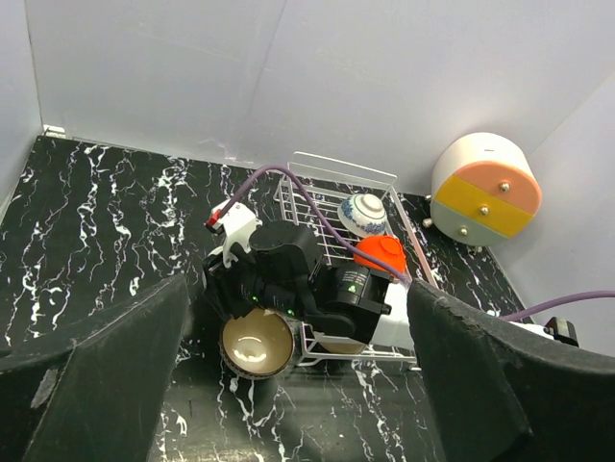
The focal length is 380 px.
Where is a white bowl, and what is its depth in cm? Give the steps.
Location: (361, 214)
Edge pixels: (339, 219), (385, 211)
Span in the image = √((385 − 339)² + (219 − 211)²) = 47 px
True span ≈ 9.9 cm
Depth = focal length × true span / span in the image = 380 × 9.9 / 47 = 80.0 cm
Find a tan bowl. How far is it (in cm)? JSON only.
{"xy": [257, 342], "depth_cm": 59.5}
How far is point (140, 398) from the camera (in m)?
0.10
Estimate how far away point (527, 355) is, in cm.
7.1
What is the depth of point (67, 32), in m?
0.65
